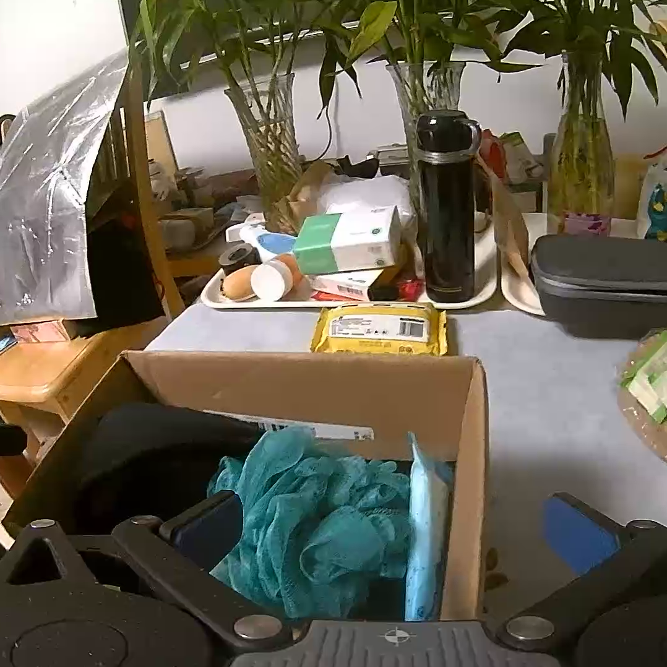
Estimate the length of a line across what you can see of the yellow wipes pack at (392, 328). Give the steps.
Real size ~ 15.0 cm
Edge pixels: (317, 327), (445, 329)
Size in pixels = sqrt((445 - 317)**2 + (329 - 327)**2) = 128 px
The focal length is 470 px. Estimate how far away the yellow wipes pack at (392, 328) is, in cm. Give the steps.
Depth = focal length * real size / size in pixels = 470 * 15.0 / 128 = 55.1 cm
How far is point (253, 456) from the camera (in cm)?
21.8
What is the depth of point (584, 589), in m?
0.065
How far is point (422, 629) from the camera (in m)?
0.057
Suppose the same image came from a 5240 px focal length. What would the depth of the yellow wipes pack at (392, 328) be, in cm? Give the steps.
Depth = focal length * real size / size in pixels = 5240 * 15.0 / 128 = 614.1 cm
